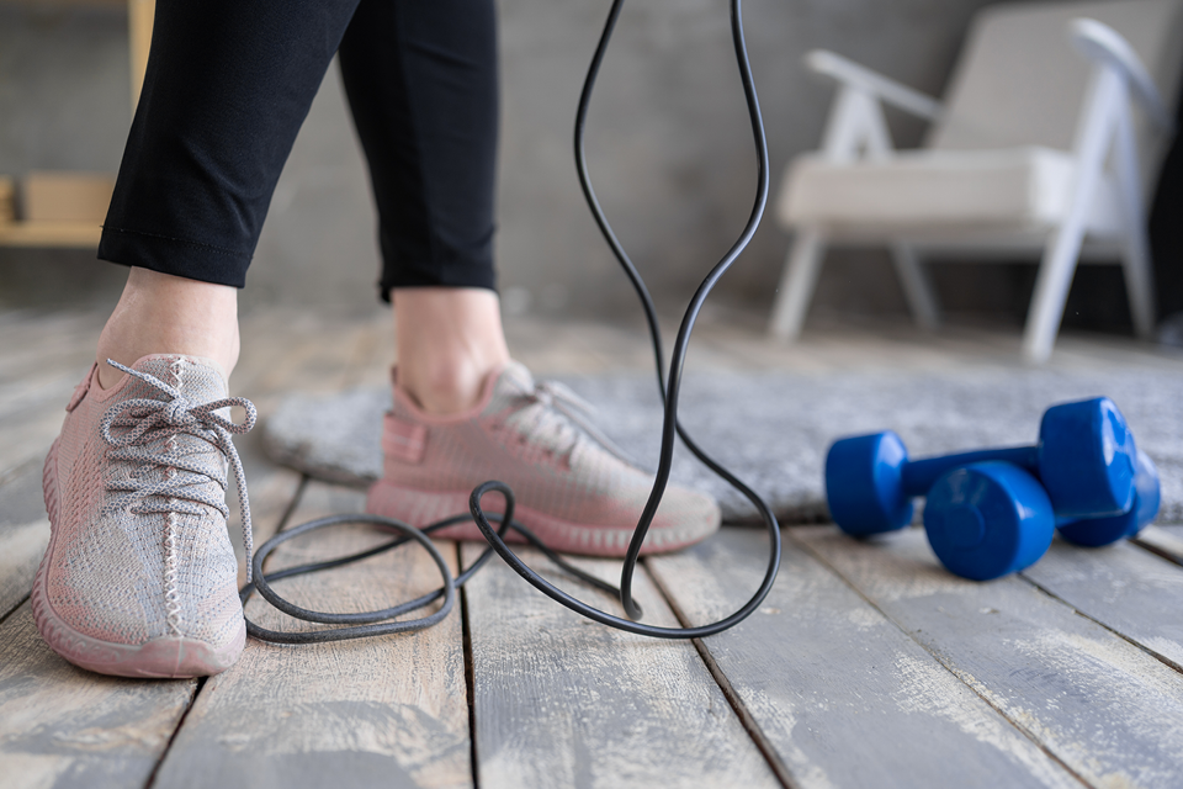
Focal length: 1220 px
Q: I'd like the real length of the pink sneaker at pixel (534,469), please.
(A) 131 mm (B) 245 mm
A: (B) 245 mm
Q: I'd like the real length of the blue dumbbell at pixel (1055,461), please.
(A) 398 mm (B) 109 mm (C) 761 mm (D) 208 mm
A: (D) 208 mm
Q: I'd like the real length of the legging cuff at pixel (174,257), please.
(A) 26 mm (B) 56 mm (C) 83 mm (D) 39 mm
A: (C) 83 mm
Q: I'd like the real length of the chair seat cushion, please.
(A) 327 mm (B) 569 mm (C) 187 mm (D) 108 mm
A: (B) 569 mm
